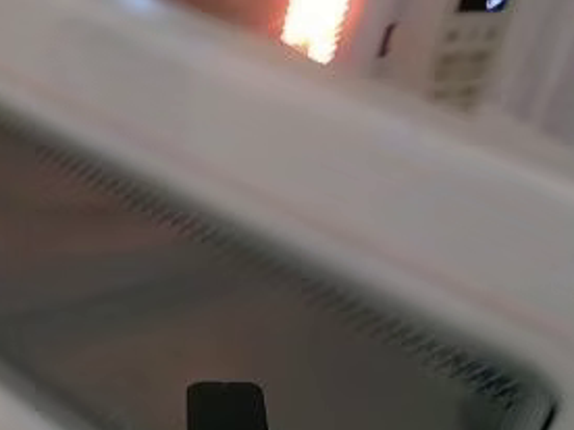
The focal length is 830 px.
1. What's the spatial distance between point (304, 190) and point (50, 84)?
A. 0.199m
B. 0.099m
B.
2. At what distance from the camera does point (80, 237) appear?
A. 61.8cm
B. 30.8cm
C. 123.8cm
B.
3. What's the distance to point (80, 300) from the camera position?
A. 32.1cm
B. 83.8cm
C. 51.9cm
A.
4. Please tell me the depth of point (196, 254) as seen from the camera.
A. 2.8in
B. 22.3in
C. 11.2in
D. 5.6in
C.
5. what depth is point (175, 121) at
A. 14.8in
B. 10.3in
B.
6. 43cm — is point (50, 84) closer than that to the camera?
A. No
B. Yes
B.
